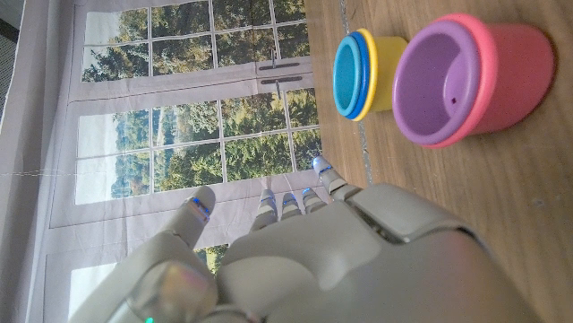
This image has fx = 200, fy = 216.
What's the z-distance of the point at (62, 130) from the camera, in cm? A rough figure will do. The depth is 58 centimeters.
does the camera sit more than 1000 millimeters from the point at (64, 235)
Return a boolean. False
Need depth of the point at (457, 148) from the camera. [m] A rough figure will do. The point at (457, 148) sits about 0.16 meters away.
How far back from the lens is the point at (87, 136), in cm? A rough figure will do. 58 centimeters, roughly.
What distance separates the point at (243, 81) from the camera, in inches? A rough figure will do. Around 25 inches.
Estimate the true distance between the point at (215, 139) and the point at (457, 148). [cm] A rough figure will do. 55 centimeters or so.
